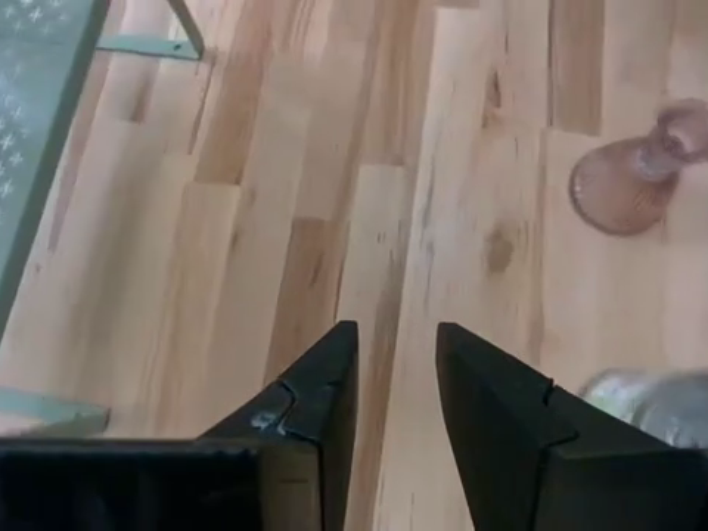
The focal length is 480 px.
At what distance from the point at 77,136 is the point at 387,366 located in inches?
12.88

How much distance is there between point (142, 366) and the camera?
1.171 ft

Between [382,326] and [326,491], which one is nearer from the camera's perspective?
[326,491]

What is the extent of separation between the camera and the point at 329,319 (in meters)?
0.358

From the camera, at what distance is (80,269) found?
37.9cm

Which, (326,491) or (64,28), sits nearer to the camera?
(326,491)

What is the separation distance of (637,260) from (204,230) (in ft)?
1.096

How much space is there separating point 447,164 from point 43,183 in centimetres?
27.6

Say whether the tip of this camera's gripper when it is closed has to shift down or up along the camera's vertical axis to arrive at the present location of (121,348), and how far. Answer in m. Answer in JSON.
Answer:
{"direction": "down", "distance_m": 0.044}

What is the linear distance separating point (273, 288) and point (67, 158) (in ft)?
0.710

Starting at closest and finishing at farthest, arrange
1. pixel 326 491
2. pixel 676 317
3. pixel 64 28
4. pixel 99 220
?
1. pixel 326 491
2. pixel 64 28
3. pixel 676 317
4. pixel 99 220

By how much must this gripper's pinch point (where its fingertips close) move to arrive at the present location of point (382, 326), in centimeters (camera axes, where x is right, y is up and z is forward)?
(1.1, -2.5, 24.5)

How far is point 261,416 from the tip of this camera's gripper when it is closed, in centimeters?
5.0

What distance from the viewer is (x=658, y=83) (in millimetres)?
392

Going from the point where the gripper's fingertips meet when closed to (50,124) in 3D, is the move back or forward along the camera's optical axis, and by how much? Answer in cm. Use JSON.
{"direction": "forward", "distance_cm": 14.3}

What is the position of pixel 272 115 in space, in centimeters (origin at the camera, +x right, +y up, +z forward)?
(-6.9, 12.6, 40.4)

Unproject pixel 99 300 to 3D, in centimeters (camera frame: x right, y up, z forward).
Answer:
(-19.9, -2.7, 37.2)

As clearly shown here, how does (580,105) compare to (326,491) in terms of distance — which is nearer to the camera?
(326,491)

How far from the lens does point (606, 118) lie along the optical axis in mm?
387

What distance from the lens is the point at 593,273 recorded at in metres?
0.355

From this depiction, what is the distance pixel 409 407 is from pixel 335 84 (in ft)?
0.886

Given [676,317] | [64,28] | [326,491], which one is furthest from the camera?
[676,317]

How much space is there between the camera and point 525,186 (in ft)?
1.231

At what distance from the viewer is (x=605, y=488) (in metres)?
0.046

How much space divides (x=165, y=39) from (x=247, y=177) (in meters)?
0.161

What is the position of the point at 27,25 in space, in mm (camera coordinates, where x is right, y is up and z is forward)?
(-184, 135, 268)

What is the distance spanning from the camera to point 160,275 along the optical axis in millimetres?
374
